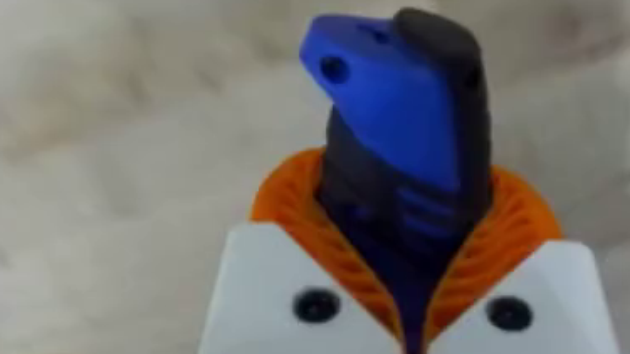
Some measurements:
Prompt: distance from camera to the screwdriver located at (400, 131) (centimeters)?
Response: 14.3 cm

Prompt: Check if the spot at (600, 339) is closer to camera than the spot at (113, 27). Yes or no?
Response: Yes

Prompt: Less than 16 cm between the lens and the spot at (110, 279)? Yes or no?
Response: No

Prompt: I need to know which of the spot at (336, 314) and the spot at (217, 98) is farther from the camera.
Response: The spot at (217, 98)

